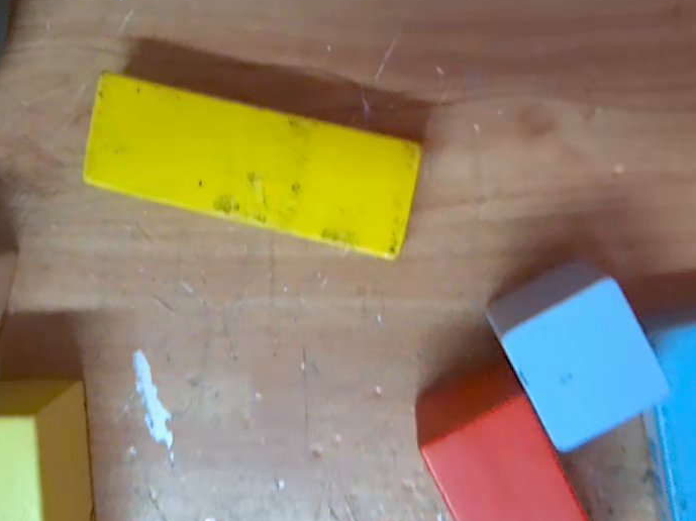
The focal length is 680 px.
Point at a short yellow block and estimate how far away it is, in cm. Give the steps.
Position in the image: (198, 153)
Opposite edges: (90, 129), (411, 203)
Span in the image = √((411 − 90)² + (203 − 129)²) = 329 px
Real span ≈ 9.0 cm
Distance = focal length × real span ÷ span in the image = 680 × 9.0 ÷ 329 = 18.6 cm
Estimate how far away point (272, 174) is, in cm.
18.2
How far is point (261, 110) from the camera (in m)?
0.18
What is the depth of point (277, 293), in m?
0.20
